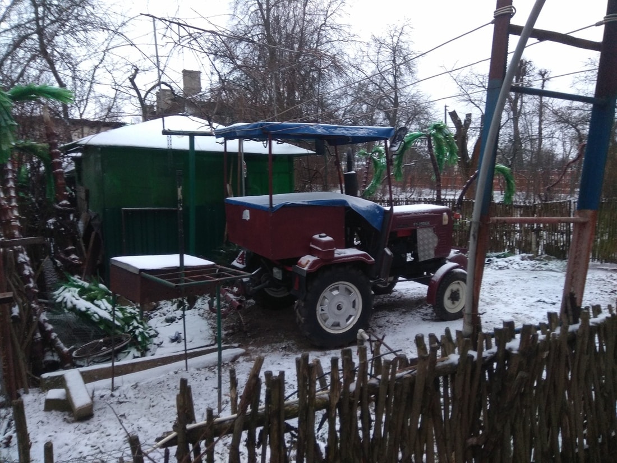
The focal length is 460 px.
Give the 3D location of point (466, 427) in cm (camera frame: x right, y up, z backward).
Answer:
(88, -109, -258)

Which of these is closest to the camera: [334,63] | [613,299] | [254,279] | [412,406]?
[412,406]

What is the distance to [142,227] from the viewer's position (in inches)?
303

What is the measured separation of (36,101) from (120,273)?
18.1 ft

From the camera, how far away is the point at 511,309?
22.0 feet

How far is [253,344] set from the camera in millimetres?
5520

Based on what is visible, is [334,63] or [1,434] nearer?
[1,434]

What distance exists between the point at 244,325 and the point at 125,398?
2.03m

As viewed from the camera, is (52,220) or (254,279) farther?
(52,220)

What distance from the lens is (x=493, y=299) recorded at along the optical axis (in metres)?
7.28

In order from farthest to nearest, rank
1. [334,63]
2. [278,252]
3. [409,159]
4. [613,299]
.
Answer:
[409,159], [334,63], [613,299], [278,252]

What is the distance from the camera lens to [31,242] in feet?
13.4

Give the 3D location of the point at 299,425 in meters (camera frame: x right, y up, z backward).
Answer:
(-0.04, -0.90, -2.16)

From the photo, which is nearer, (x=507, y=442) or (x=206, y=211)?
(x=507, y=442)

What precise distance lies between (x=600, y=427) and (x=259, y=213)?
359 cm

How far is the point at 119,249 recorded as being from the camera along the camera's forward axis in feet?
24.7

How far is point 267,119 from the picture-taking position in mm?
10281

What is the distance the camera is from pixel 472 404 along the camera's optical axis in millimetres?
2564

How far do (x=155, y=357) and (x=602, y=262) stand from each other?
9.87 meters

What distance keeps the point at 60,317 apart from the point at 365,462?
4.31 metres

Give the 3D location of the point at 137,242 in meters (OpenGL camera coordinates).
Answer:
(-2.82, -0.18, -7.66)

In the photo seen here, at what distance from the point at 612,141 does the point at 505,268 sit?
6.71m

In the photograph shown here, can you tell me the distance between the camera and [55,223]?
309 inches
